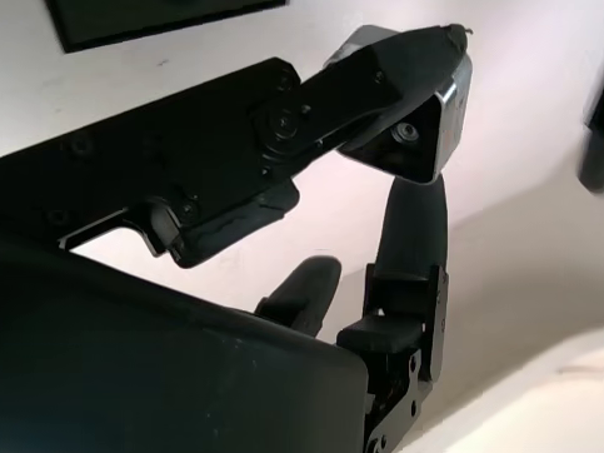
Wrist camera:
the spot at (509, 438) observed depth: 88.6 centimeters
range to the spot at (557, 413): 91.8 centimeters
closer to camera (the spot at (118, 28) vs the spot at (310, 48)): the spot at (118, 28)
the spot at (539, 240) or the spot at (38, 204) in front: the spot at (38, 204)
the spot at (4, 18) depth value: 19.0 centimeters
